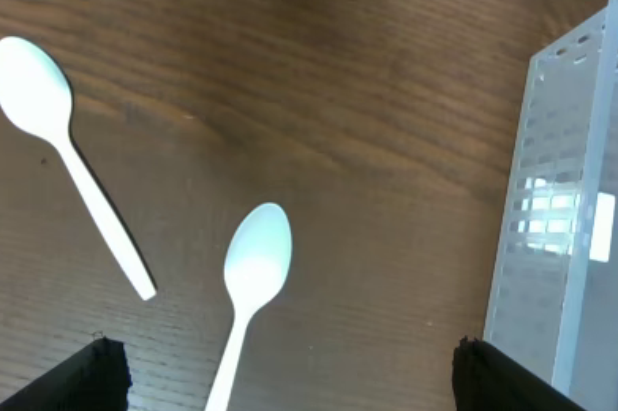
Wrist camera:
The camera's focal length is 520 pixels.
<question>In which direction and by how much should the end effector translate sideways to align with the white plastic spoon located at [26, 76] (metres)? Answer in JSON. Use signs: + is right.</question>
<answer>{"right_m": -0.147}</answer>
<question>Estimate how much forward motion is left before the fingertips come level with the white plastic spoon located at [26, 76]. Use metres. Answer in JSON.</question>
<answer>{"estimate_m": 0.216}</answer>
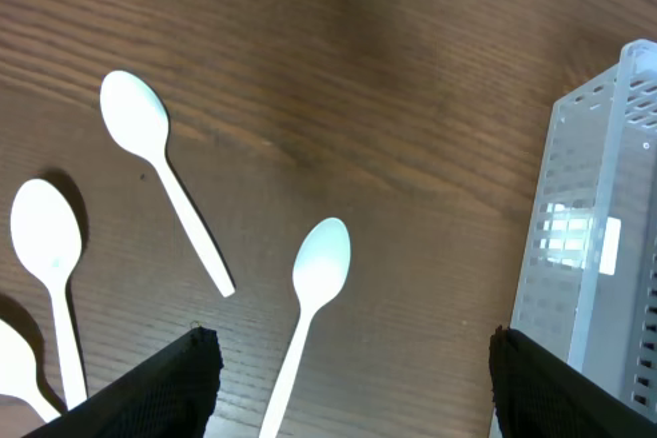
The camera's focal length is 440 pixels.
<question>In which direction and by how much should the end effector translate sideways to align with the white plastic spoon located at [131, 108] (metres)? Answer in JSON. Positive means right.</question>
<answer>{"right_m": -0.146}</answer>
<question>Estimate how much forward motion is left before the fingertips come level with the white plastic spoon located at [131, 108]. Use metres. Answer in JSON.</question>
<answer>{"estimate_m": 0.214}</answer>
